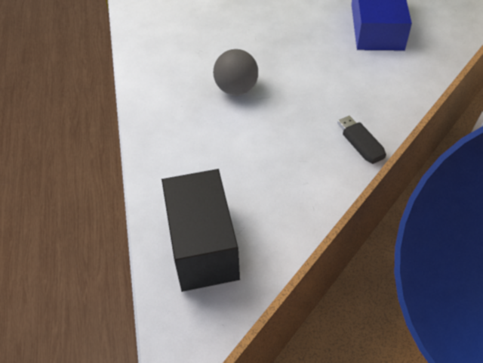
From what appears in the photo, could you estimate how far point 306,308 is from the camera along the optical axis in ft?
1.143

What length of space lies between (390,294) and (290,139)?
0.507 ft

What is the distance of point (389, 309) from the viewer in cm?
36.5

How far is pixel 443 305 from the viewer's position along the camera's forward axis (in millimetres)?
316

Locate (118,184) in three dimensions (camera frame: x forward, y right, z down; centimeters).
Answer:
(147.6, -32.6, 0.7)

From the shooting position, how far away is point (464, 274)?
32.7 cm

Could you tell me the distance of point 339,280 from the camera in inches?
14.91

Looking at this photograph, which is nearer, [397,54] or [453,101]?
[453,101]

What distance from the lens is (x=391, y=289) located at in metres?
0.374

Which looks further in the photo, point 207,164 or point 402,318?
point 207,164

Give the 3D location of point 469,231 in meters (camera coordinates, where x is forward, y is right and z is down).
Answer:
(0.328, 0.134, 0.029)

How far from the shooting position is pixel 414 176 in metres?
0.432

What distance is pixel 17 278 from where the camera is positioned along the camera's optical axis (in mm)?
1308

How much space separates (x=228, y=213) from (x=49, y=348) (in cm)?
98.7

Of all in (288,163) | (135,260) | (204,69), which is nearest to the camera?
(135,260)

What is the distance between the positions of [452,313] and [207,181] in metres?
0.175

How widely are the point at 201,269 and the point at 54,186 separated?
1.210 m
